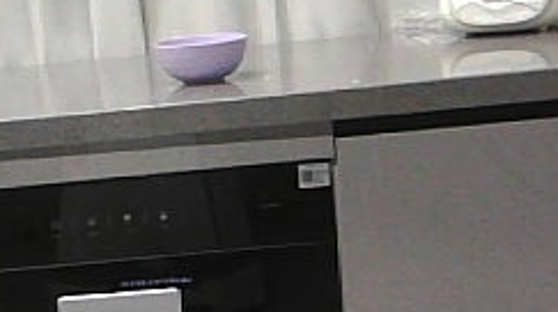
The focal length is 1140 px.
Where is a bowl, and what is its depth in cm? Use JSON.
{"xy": [198, 58], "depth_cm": 150.6}
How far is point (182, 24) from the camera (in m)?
1.891
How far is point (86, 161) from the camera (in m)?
1.372
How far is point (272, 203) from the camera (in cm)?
139.9
